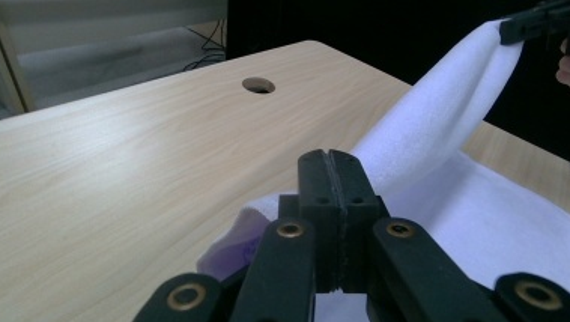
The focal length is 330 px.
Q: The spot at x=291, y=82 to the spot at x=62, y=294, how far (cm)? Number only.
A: 39.3
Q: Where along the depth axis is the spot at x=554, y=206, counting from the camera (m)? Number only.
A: 0.390
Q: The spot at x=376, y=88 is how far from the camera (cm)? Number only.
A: 55.3
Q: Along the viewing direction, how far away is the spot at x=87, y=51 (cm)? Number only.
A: 173.4
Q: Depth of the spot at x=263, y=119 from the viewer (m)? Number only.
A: 0.415
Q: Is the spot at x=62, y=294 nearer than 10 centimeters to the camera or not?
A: no
